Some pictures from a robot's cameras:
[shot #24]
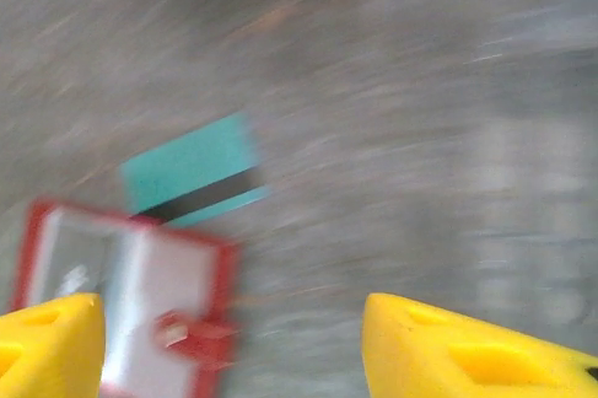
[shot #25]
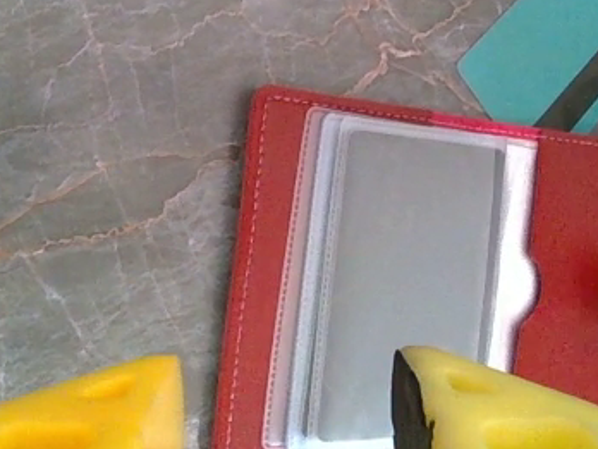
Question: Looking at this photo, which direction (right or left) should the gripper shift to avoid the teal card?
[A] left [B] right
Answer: [A]

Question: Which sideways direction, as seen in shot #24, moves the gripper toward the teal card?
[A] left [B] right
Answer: [A]

